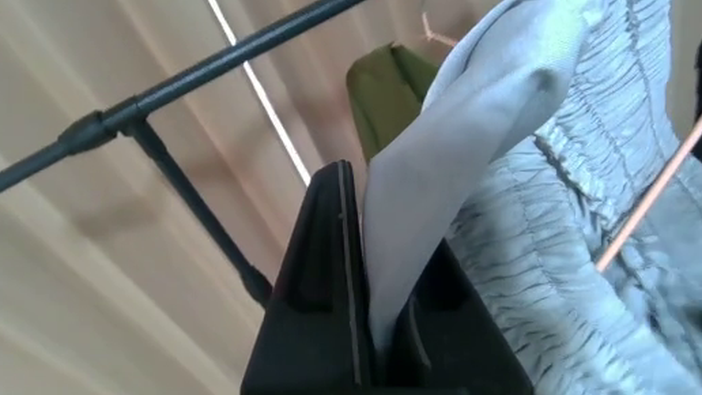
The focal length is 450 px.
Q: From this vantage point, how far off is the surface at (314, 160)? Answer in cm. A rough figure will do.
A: Maybe 81 centimeters.
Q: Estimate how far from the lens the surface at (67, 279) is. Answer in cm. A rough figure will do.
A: I'd say 79 centimeters.
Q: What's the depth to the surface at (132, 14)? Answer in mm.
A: Roughly 583 millimeters from the viewpoint.
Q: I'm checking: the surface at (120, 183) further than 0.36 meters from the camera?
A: yes
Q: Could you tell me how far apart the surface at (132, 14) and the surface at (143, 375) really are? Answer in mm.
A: They're about 810 millimeters apart.
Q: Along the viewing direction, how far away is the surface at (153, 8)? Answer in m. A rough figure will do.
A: I'd estimate 0.59 meters.
